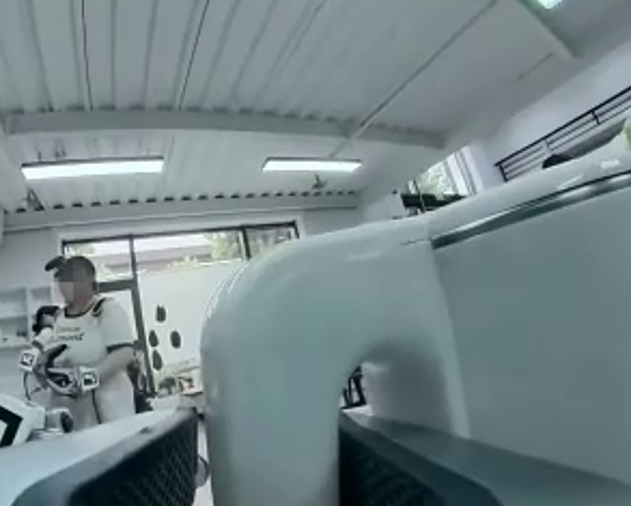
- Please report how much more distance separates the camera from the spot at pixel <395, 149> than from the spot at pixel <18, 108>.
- Around 237cm.
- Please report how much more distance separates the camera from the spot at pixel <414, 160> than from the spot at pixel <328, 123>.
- Around 116cm.
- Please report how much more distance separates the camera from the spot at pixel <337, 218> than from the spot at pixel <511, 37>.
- Around 255cm.
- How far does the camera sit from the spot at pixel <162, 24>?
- Around 164cm.
